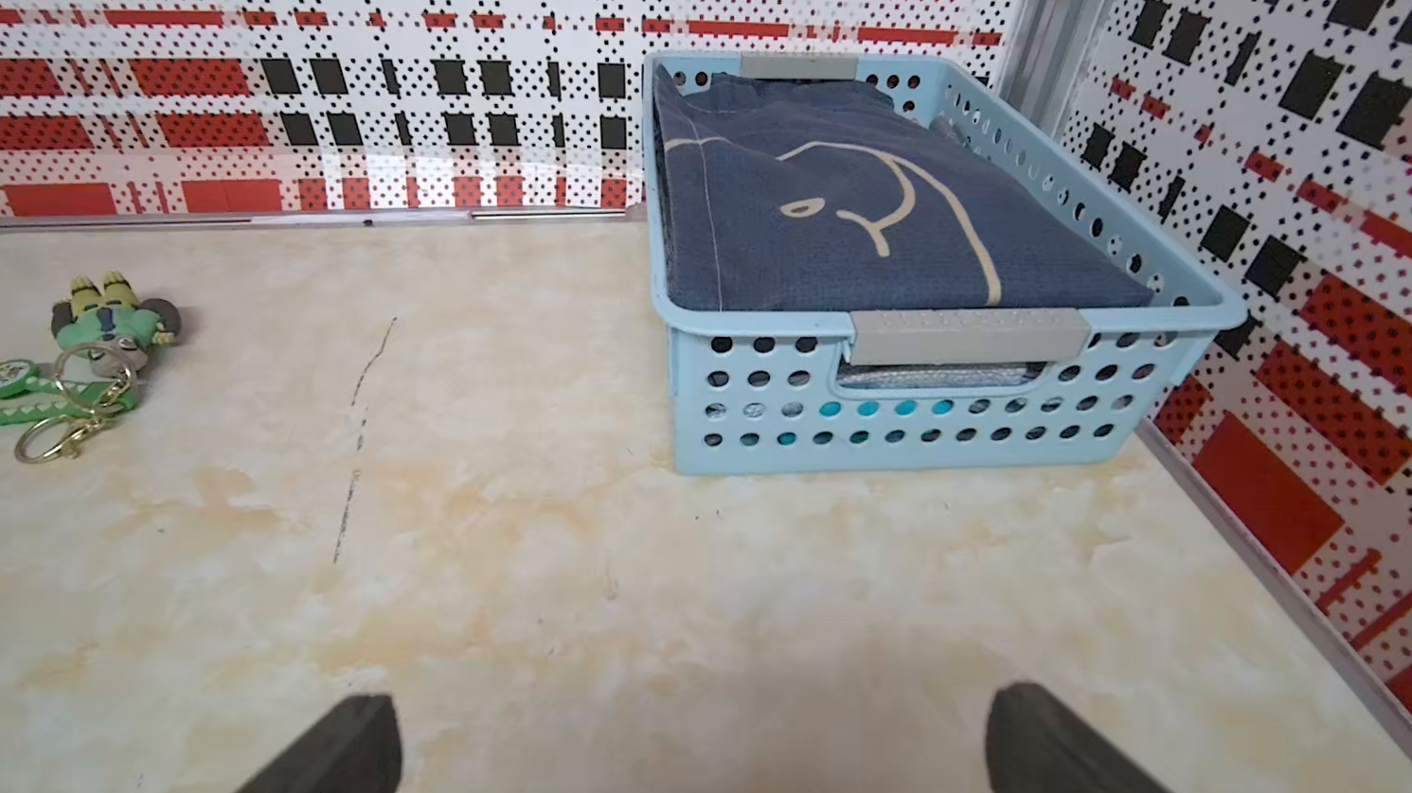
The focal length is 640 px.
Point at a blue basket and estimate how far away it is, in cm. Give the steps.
Pixel: (777, 408)
Endpoints: (652, 263), (1184, 247)
Apparent size = sqrt((1184 - 652)**2 + (263 - 247)**2) = 532 px
Physical size ~ 21.6 cm
Depth = focal length * physical size / apparent size = 640 * 21.6 / 532 = 26.0 cm
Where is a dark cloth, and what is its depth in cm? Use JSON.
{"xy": [751, 258], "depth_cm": 23.6}
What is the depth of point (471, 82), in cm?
44.1
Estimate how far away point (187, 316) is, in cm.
34.4
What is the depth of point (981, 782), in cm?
18.7
